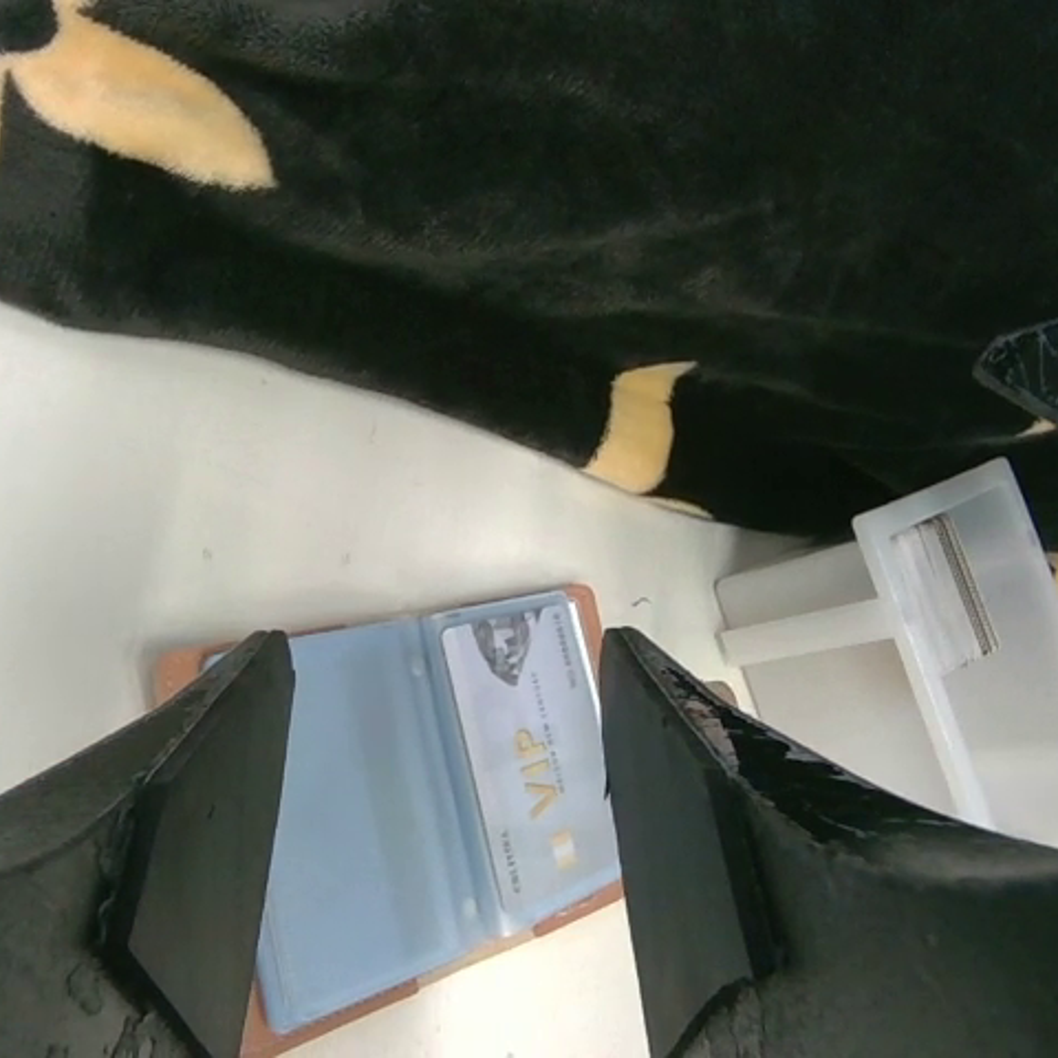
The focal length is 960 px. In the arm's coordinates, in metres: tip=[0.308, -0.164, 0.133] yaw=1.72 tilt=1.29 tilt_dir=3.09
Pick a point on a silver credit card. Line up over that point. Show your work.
Silver credit card: at (516, 662)
Spot straight below the gripper: (175, 740)
Gap right in the image ≈ 0.102 m
Gap up in the image ≈ 0.029 m
Image right, in the arm's axes = (cos(yaw), sin(yaw)) = (cos(1.72), sin(1.72)) = (-0.149, 0.989)
Image up, in the arm's axes = (-sin(yaw), cos(yaw)) = (-0.989, -0.149)
Move = gap right × image right + gap up × image up = 0.102 × (-0.149, 0.989) + 0.029 × (-0.989, -0.149) = (-0.044, 0.097) m
New position = tip + move = (0.308, -0.164) + (-0.044, 0.097) = (0.264, -0.067) m
Distance to move = √((-0.044)² + 0.097²) = 0.107 m
Lined up before the move (within 0.02 m)? 0.107 ≥ 0.02, so no
